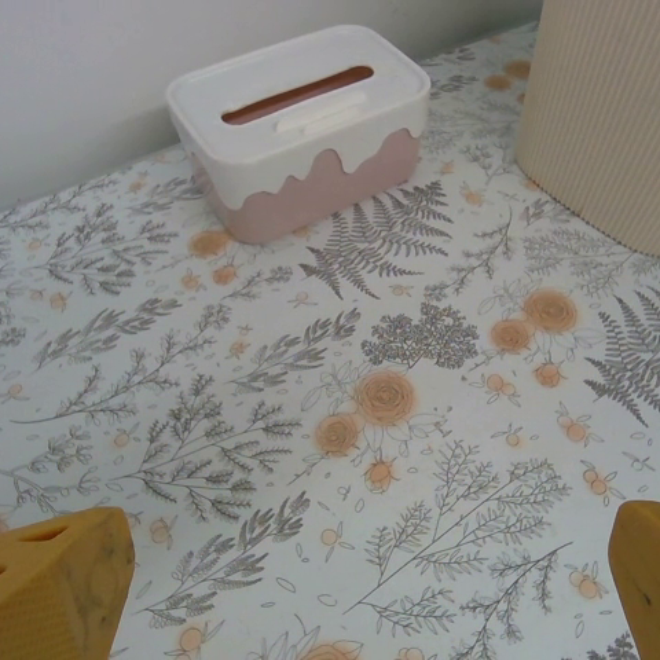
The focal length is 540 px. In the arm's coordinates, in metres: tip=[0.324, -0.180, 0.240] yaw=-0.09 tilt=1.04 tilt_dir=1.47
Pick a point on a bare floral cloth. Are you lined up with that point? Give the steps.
Bare floral cloth: pixel (370, 432)
Where the gripper would land if lowered straight down: (367, 645)
Error right in the picture ≈ 0.004 m
Error up in the picture ≈ 0.123 m
Picture right, in the arm's axes = (cos(yaw), sin(yaw)) = (cos(-0.09), sin(-0.09)) = (0.996, -0.090)
Picture up, in the arm's axes = (-sin(yaw), cos(yaw)) = (0.090, 0.996)
Move = error right * picture right + error up * picture up = 0.004 * (0.996, -0.090) + 0.123 * (0.090, 0.996) = (0.015, 0.122) m
Target = tip + move = (0.324, -0.180) + (0.015, 0.122) = (0.339, -0.058) m
Distance to move = sqrt(0.015^2 + 0.122^2) = 0.123 m
Lined up (within 0.02 m)? 0.123 >= 0.02, so no
